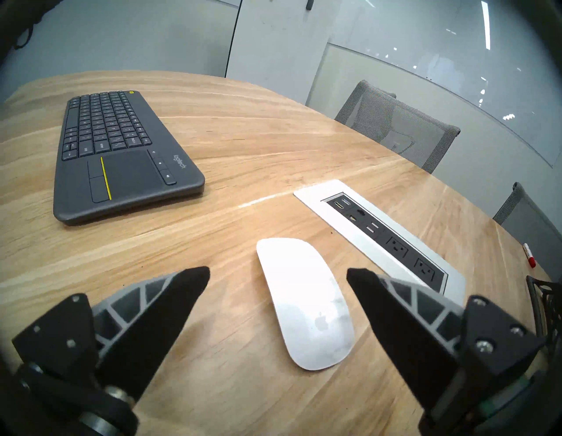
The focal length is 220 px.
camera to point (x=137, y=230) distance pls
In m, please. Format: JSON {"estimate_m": 0.169}
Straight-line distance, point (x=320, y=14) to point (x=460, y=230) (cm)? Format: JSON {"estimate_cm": 262.6}
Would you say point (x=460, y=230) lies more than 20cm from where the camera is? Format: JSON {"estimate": true}
